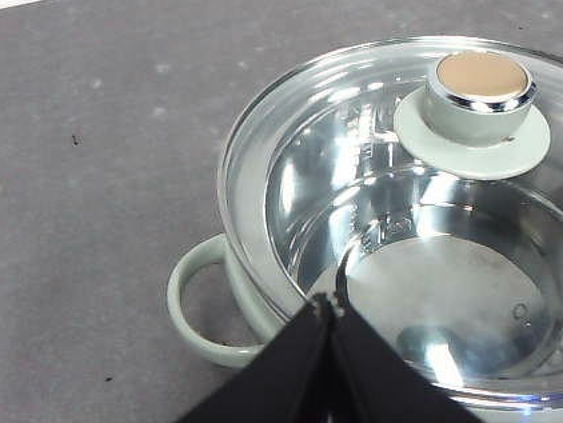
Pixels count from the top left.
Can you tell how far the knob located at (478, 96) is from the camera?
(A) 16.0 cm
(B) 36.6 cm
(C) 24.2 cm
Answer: (C) 24.2 cm
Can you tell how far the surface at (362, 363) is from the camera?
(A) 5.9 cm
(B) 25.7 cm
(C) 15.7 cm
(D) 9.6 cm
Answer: (D) 9.6 cm
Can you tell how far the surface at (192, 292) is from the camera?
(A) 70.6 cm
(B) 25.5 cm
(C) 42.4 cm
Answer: (C) 42.4 cm
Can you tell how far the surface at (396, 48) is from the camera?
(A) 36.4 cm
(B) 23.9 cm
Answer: (A) 36.4 cm
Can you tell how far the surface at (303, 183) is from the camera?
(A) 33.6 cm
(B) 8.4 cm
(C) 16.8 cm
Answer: (A) 33.6 cm
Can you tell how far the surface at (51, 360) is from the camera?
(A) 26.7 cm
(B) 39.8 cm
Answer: (B) 39.8 cm
